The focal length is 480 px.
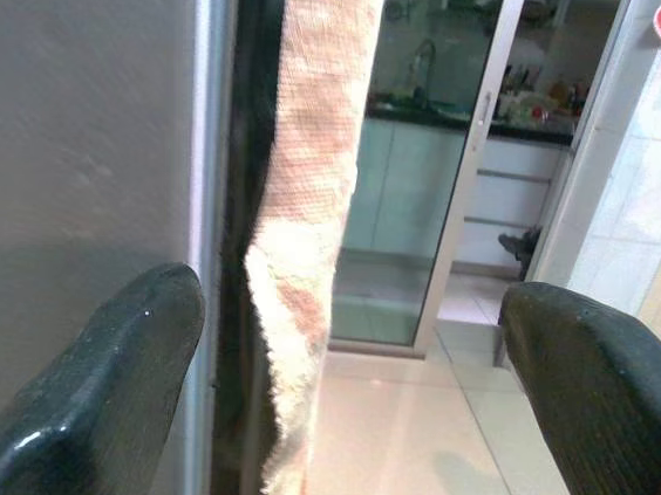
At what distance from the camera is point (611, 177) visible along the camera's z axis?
3.996ft

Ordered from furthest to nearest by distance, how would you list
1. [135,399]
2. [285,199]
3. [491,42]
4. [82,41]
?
[491,42] > [285,199] > [82,41] > [135,399]

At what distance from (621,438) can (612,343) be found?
0.013 meters

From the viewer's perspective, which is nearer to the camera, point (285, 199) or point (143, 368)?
point (143, 368)

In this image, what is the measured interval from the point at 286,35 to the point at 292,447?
0.353ft

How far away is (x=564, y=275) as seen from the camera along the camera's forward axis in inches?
53.07

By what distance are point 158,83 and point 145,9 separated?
14 millimetres

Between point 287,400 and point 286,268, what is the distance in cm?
3.8

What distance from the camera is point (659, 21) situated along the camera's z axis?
1079 mm

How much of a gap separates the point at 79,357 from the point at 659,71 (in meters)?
1.381

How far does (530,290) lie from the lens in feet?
0.318

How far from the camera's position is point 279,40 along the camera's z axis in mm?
98

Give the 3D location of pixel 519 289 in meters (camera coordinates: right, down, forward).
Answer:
(0.039, 0.009, 0.101)

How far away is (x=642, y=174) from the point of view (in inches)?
47.71

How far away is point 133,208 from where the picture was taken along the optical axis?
0.353 ft

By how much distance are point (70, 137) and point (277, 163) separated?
1.70 inches

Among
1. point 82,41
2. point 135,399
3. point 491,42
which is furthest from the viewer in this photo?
point 491,42

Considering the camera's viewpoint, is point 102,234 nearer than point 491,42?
Yes

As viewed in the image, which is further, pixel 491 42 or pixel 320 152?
pixel 491 42

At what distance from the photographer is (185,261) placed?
0.117 metres

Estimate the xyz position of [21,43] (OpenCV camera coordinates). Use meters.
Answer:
(-0.059, -0.039, 0.089)

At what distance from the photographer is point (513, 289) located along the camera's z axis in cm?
10.4

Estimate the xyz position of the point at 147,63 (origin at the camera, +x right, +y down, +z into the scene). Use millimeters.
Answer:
(-36, -36, 93)
